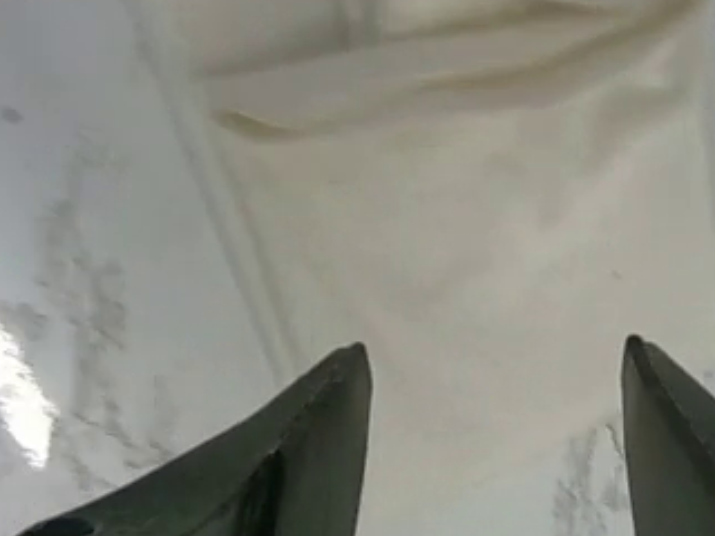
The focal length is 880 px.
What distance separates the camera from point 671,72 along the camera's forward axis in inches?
11.45

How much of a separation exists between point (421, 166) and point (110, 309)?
11.1 centimetres

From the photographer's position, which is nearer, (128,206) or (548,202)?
(128,206)

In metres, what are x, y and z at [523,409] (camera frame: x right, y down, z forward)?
(0.065, 0.056, 0.340)

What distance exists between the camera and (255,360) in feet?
1.022

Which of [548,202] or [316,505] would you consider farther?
[548,202]

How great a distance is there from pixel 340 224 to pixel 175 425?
0.288 ft

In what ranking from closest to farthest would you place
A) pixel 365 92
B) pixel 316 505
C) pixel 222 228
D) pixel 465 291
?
pixel 316 505 < pixel 365 92 < pixel 222 228 < pixel 465 291

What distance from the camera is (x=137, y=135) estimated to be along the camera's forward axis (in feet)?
0.941

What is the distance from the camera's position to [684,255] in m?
0.340

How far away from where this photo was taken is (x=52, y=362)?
29.7cm

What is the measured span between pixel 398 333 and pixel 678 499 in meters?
0.227

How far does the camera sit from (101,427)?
11.99 inches

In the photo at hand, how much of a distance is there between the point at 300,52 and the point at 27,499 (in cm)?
17.0

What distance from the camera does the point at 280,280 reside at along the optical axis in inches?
12.09

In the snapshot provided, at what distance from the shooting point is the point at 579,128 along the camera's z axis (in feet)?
0.962

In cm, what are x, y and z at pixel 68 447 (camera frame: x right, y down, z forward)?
(-9.3, 5.8, 30.4)

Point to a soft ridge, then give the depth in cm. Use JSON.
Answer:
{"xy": [490, 30], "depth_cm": 27.5}
